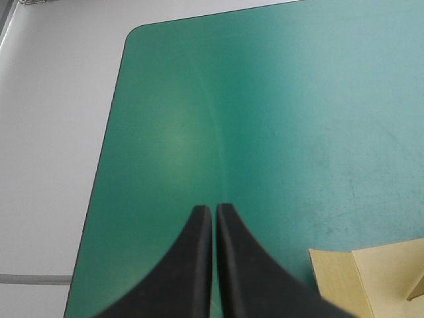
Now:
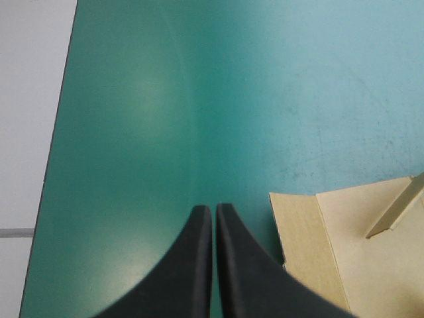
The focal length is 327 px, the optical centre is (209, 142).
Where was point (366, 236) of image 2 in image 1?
[408, 298]
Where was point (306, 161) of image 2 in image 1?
[340, 216]
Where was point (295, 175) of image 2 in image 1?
[329, 230]
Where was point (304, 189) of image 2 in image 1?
[339, 245]
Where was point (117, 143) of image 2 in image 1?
[151, 193]
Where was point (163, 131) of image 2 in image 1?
[196, 182]
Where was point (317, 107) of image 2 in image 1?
[348, 161]
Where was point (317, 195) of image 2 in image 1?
[353, 252]
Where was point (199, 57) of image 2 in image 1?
[230, 111]
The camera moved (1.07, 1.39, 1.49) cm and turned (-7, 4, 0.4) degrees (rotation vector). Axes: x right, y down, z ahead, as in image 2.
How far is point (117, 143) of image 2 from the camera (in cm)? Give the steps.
In image 1: (151, 193)
Lens distortion: small
Without the rotation = (151, 193) rotated by (7, -4, -0.4) degrees = (128, 154)
Shift in x = 128 − 117 = 11 px
Pixels from centre = 128 − 209 = -81 px
Depth = (focal length × move right − pixels from centre × move ahead) ÷ shift = (327 × 1.07 − (-81) × 1.49) ÷ 11 = (349.89 − (-120.69)) ÷ 11 = 470.58 ÷ 11 = 42.8 cm
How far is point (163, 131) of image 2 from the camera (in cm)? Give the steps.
In image 1: (196, 182)
Lens distortion: small
Without the rotation = (196, 182) rotated by (7, -4, -0.4) degrees = (173, 142)
Shift in y = 142 − 131 = 11 px
Pixels from centre = 142 − 142 = 0 px
Depth = (focal length × move down − pixels from centre × move ahead) ÷ shift = (327 × 1.39 − 0 × 1.49) ÷ 11 = (454.53 − 0) ÷ 11 = 454.53 ÷ 11 = 41.3 cm
